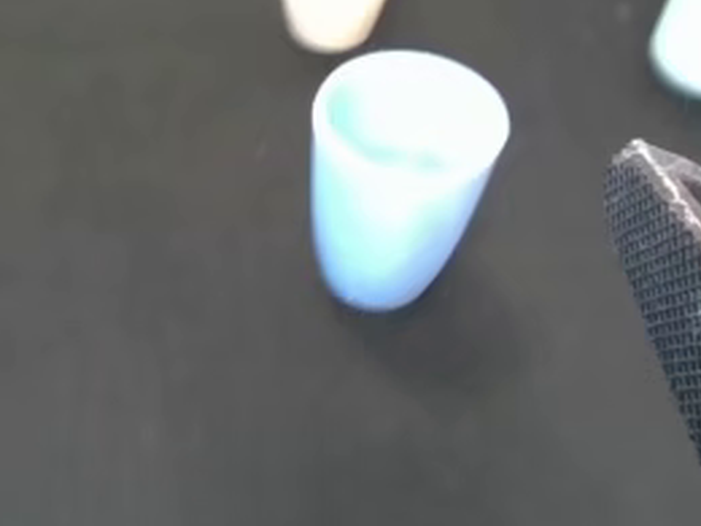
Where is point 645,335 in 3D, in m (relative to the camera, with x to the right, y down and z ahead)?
(0.133, 0.033, 0.434)

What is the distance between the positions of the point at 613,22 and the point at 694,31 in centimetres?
8.5

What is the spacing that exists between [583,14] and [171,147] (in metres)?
0.29

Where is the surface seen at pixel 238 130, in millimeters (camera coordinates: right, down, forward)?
(-66, -77, 502)

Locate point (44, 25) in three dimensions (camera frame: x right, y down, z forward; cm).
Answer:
(-20.5, -15.9, 55.2)

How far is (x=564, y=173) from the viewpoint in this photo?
19.65 inches

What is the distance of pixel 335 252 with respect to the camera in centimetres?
39.5

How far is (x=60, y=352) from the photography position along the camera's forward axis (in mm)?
388

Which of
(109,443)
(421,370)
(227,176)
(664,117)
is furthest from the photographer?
(664,117)

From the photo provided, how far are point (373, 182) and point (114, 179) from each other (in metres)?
0.19

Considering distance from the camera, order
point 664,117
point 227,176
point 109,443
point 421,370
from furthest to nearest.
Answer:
1. point 664,117
2. point 227,176
3. point 421,370
4. point 109,443

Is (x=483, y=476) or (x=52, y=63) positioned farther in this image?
(x=52, y=63)

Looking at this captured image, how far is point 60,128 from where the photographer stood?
19.23 inches

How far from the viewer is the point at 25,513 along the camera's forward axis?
337 millimetres

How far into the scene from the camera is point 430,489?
1.208 feet

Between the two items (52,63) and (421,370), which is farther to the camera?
(52,63)

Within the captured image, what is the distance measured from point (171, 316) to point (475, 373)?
5.57 inches

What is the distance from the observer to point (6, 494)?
34.1cm

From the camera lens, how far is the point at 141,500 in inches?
13.69

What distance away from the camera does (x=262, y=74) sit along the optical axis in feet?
1.77

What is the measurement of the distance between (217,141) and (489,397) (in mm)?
209

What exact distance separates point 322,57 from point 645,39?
0.679ft
